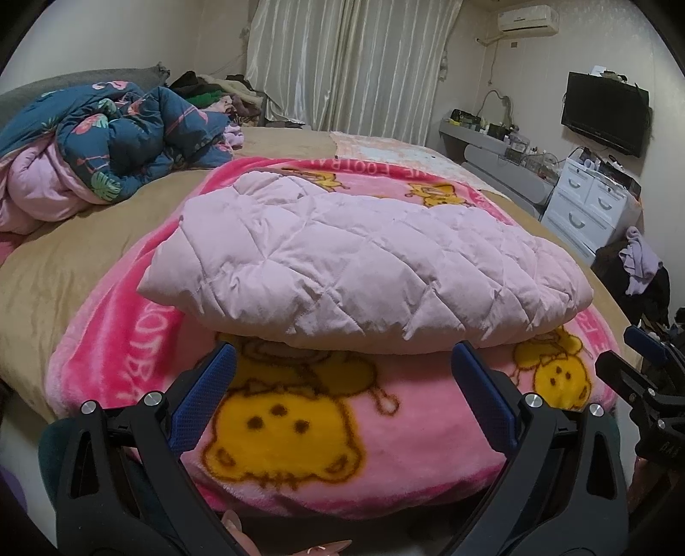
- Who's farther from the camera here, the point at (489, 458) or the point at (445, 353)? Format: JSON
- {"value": "point at (445, 353)"}
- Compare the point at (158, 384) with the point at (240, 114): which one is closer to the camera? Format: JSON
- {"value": "point at (158, 384)"}
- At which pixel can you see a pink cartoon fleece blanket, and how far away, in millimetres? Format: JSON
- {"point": [299, 427], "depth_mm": 205}
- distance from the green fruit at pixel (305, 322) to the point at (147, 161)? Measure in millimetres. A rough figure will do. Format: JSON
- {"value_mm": null}
